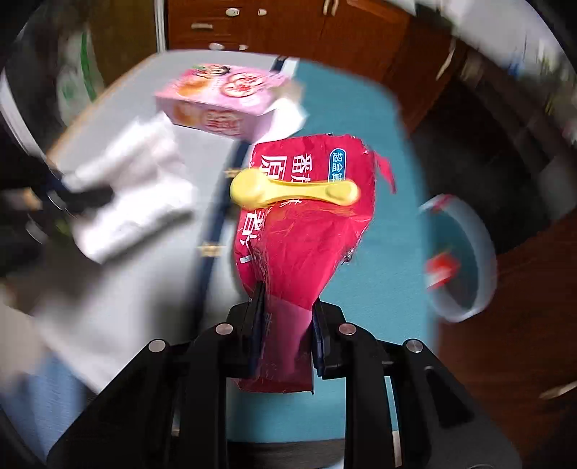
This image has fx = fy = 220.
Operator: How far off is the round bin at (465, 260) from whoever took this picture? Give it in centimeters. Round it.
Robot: Close to 37 centimeters.
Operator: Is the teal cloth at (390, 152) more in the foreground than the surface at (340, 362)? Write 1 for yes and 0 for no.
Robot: 0
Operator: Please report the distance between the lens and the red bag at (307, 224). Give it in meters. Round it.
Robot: Roughly 0.12 meters.
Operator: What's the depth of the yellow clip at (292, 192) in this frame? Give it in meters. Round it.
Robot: Roughly 0.15 meters from the viewpoint.
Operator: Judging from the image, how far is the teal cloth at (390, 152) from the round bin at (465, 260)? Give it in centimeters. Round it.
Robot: ~31 centimeters
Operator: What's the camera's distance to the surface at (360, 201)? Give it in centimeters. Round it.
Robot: 13 centimeters from the camera.
